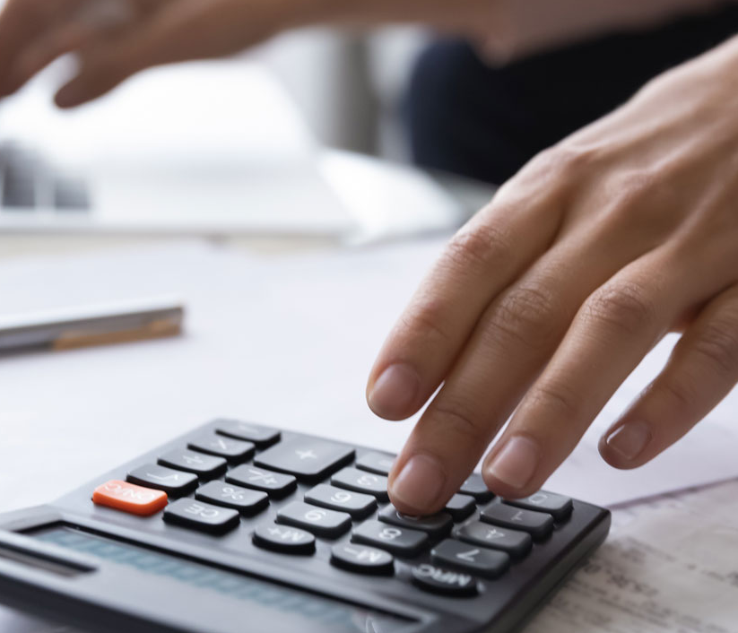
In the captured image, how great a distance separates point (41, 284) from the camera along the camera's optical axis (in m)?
0.56

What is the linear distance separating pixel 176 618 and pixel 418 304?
5.9 inches

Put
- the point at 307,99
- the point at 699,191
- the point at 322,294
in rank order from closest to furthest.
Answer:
the point at 699,191
the point at 322,294
the point at 307,99

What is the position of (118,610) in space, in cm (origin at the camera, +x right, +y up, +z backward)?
(-5, -6, -25)

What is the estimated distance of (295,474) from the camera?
33 cm

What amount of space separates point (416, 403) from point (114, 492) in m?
0.09

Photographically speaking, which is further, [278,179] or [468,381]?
[278,179]

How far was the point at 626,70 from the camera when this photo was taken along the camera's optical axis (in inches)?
43.3

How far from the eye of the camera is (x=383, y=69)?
71.6 inches

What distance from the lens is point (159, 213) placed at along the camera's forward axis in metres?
0.65

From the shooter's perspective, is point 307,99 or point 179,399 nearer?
point 179,399

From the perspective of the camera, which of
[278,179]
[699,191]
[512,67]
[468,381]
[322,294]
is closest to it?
[468,381]

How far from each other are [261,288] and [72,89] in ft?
0.91

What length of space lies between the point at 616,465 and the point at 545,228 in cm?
10

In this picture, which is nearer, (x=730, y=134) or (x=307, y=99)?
(x=730, y=134)

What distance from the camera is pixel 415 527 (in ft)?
0.99

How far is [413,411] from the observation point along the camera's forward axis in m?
0.35

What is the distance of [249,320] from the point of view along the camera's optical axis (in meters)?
0.53

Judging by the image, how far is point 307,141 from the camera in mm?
824

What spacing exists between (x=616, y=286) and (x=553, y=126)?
0.74 m

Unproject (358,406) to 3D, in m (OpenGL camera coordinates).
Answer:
(0.00, -0.03, -0.44)

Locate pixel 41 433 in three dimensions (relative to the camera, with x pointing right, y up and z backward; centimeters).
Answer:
(-11, -4, -40)

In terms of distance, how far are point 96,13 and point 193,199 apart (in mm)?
237
